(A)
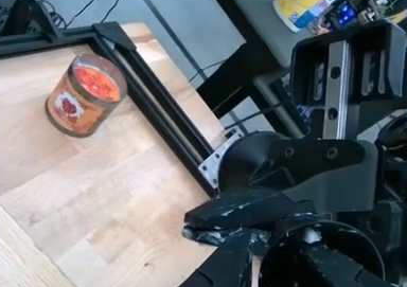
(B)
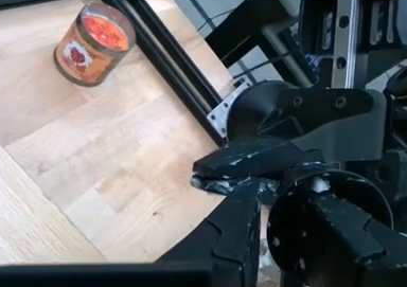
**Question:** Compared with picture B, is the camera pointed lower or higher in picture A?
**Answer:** higher

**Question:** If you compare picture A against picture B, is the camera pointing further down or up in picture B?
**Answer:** down

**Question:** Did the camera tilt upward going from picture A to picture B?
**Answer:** no

